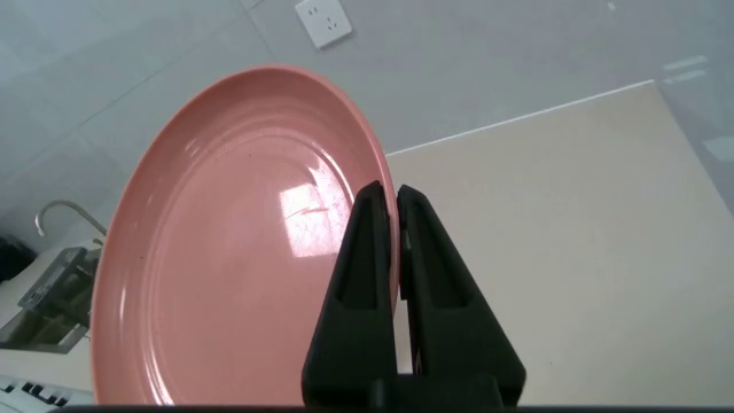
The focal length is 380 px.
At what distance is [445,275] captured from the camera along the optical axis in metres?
0.09

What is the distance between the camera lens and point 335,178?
0.15 meters

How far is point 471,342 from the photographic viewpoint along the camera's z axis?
7.1 centimetres

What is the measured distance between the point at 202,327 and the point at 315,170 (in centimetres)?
8.4

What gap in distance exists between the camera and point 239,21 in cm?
71.4

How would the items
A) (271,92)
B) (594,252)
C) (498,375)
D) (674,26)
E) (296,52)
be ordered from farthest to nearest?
1. (296,52)
2. (674,26)
3. (594,252)
4. (271,92)
5. (498,375)

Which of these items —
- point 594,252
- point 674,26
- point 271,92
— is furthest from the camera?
point 674,26

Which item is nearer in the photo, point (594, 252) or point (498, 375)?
point (498, 375)

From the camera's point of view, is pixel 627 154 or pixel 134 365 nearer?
pixel 134 365

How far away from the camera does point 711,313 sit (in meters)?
0.31

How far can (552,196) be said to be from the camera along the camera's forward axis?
19.75 inches

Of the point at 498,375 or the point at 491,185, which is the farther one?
the point at 491,185

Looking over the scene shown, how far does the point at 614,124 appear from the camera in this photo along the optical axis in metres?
0.55

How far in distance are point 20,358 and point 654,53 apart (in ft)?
5.30

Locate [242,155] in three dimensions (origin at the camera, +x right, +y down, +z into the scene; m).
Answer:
(-0.056, -0.024, 0.173)

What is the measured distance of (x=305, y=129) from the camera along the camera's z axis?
6.16 inches

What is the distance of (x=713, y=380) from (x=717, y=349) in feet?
0.09

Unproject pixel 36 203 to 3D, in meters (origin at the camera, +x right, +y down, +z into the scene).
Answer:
(-1.216, -0.013, 1.386)

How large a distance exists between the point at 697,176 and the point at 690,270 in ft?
0.45

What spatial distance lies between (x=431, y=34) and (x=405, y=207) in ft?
2.04

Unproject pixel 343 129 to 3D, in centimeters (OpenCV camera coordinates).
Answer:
(-0.8, -2.9, 14.2)

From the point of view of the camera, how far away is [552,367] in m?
0.34

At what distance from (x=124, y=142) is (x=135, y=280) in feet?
3.40
